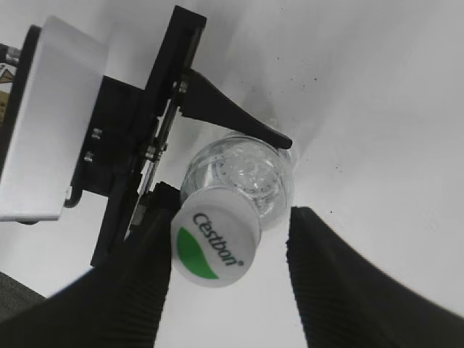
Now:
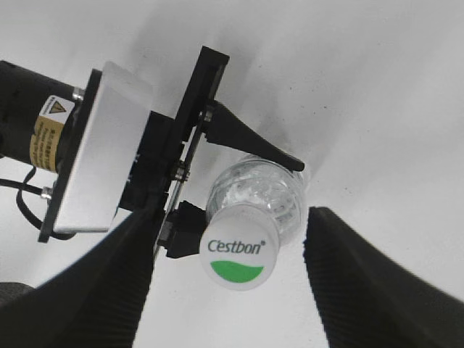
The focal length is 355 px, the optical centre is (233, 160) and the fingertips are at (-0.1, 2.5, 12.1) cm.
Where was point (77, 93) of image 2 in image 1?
[12, 54]
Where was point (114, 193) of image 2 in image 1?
[63, 175]
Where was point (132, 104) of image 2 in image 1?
[79, 68]
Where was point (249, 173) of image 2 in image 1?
[231, 151]
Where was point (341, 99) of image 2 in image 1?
[332, 70]
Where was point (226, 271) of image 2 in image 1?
[197, 266]
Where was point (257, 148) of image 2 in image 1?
[239, 123]
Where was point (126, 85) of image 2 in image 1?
[71, 44]
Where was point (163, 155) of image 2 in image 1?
[131, 131]
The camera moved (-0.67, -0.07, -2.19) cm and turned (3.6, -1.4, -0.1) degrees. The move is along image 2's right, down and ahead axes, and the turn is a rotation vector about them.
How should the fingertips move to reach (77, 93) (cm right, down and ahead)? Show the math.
Match in image 1: (12, 54)
Lens distortion: small
Without the rotation = (12, 54) rotated by (-3.6, 1.4, 0.1) degrees = (27, 79)
Shift in x = 27 - 77 = -50 px
Pixels from centre = 27 - 233 = -206 px
Depth = (focal length * move right - pixels from centre * move ahead) / shift = (355 * (-0.67) - (-206) * (-2.19)) / (-50) = (-237.85 - 451.14) / (-50) = -688.99 / (-50) = 13.8 cm
Right of the camera = (x - centre x) * depth / focal length = (77 - 233) * 13.8 / 355 = -6.1 cm
Down from the camera = (y - centre y) * depth / focal length = (93 - 160) * 13.8 / 355 = -2.6 cm
From the fingertips = (right, down, depth) - fingertips = (-6.1, -2.6, 13.8) - (-0.1, 2.5, 12.1) = (-6.0, -5.1, 1.7) cm
Is that point where the fingertips would close? no
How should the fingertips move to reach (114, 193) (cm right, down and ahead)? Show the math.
Match in image 1: (63, 175)
Lens distortion: small
Without the rotation = (63, 175) rotated by (-3.6, 1.4, 0.1) degrees = (73, 197)
Shift in x = 73 - 114 = -41 px
Pixels from centre = 73 - 233 = -160 px
Depth = (focal length * move right - pixels from centre * move ahead) / shift = (355 * (-0.67) - (-160) * (-2.19)) / (-41) = (-237.85 - 350.4) / (-41) = -588.25 / (-41) = 14.3 cm
Right of the camera = (x - centre x) * depth / focal length = (114 - 233) * 14.3 / 355 = -4.8 cm
Down from the camera = (y - centre y) * depth / focal length = (193 - 160) * 14.3 / 355 = 1.3 cm
From the fingertips = (right, down, depth) - fingertips = (-4.8, 1.3, 14.3) - (-0.1, 2.5, 12.1) = (-4.7, -1.2, 2.2) cm
Is that point where the fingertips would close? no
